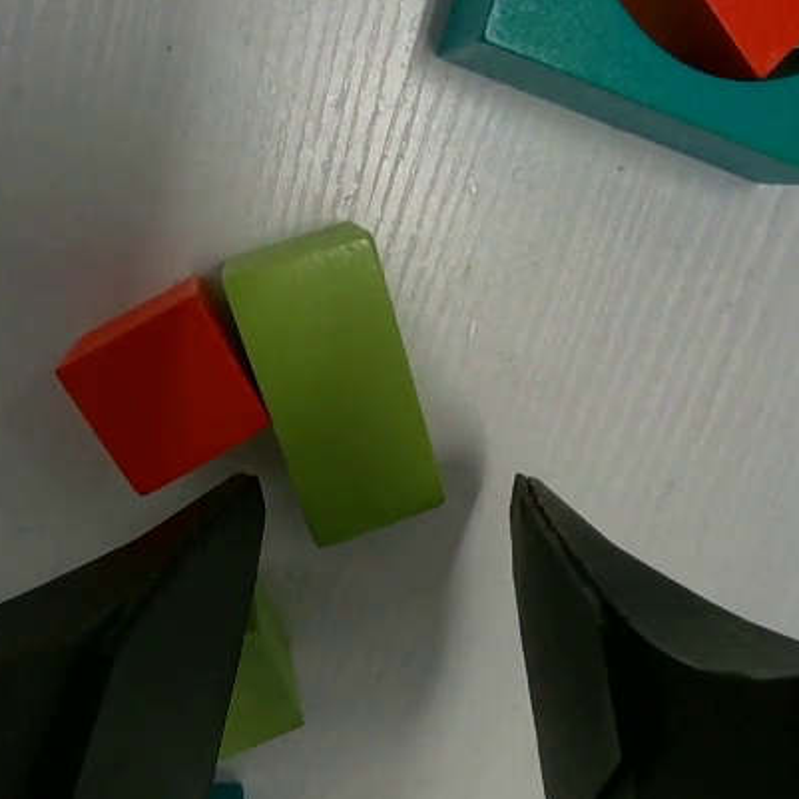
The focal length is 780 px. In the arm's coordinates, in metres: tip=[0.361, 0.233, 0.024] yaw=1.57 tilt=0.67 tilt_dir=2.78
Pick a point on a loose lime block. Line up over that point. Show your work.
Loose lime block: pixel (331, 381)
Going straight down, the gripper lands at: (384, 495)
Gap right in the picture: about -0.012 m
Gap up in the picture: about 0.026 m
Picture right, in the arm's axes = (cos(yaw), sin(yaw)) = (cos(1.57), sin(1.57)) = (0.001, 1.000)
Picture up, in the arm's axes = (-sin(yaw), cos(yaw)) = (-1.000, 0.001)
Move = gap right * picture right + gap up * picture up = -0.012 * (0.001, 1.000) + 0.026 * (-1.000, 0.001) = (-0.026, -0.012) m
Goal = tip + move = (0.361, 0.233) + (-0.026, -0.012) = (0.335, 0.221) m
Length of the move = sqrt((-0.026)^2 + (-0.012)^2) = 0.029 m
Lined up to begin with (within 0.02 m)? 0.029 >= 0.02, so no
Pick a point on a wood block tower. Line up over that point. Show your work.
Wood block tower: pixel (566, 38)
Going straight down, the gripper lands at: (384, 495)
Gap right in the picture: about 0.026 m
Gap up in the picture: about 0.080 m
Picture right, in the arm's axes = (cos(yaw), sin(yaw)) = (cos(1.57), sin(1.57)) = (0.001, 1.000)
Picture up, in the arm's axes = (-sin(yaw), cos(yaw)) = (-1.000, 0.001)
Move = gap right * picture right + gap up * picture up = 0.026 * (0.001, 1.000) + 0.080 * (-1.000, 0.001) = (-0.080, 0.026) m
Goal = tip + move = (0.361, 0.233) + (-0.080, 0.026) = (0.281, 0.259) m
Length of the move = sqrt((-0.080)^2 + 0.026^2) = 0.084 m
Lined up to begin with (within 0.02 m)? 0.084 >= 0.02, so no
